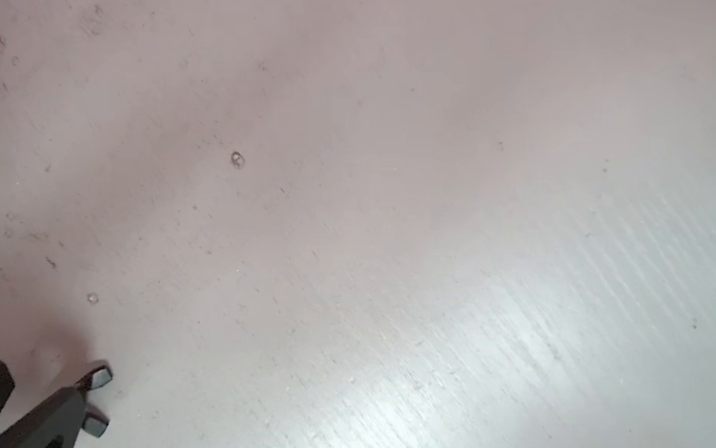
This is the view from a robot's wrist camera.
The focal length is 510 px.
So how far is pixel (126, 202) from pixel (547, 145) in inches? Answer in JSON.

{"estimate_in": 6.0}

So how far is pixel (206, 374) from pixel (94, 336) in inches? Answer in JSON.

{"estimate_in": 1.9}

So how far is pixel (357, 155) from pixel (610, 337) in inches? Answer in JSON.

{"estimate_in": 4.2}

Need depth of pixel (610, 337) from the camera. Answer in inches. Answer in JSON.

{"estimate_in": 7.6}

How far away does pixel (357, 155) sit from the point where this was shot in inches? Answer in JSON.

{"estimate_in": 7.3}

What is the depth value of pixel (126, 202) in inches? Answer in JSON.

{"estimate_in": 7.3}

